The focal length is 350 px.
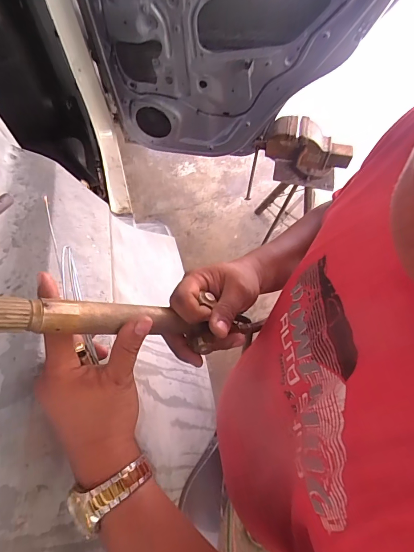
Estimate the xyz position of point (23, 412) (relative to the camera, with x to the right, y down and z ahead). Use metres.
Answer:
(-0.174, 0.129, 0.328)

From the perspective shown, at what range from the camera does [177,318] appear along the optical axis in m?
0.363

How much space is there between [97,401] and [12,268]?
20.9 cm

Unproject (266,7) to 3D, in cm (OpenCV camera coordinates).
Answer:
(16.2, -73.1, 94.2)

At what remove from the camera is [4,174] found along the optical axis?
0.463 metres

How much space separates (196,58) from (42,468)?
1.215 m

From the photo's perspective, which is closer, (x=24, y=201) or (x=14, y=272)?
(x=14, y=272)

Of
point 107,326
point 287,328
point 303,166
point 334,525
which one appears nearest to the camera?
point 334,525

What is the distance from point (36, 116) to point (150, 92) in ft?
1.532

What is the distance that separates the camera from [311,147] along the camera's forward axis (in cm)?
135.4

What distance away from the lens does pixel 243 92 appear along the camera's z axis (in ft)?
3.840

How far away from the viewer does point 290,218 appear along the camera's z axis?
1728 mm

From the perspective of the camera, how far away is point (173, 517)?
28.8 centimetres

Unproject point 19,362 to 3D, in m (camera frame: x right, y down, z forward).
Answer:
(-0.191, 0.088, 0.353)

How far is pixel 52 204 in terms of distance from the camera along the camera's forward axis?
18.41 inches

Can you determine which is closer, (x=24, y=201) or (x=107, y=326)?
(x=107, y=326)

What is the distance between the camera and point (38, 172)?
19.20 inches

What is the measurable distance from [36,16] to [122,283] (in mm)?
1090

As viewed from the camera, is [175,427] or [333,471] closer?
[333,471]

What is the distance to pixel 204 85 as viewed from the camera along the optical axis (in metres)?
1.201

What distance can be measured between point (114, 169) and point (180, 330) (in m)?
1.320

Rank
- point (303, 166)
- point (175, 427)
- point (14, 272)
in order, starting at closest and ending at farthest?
point (14, 272), point (175, 427), point (303, 166)

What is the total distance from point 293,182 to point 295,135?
186 mm
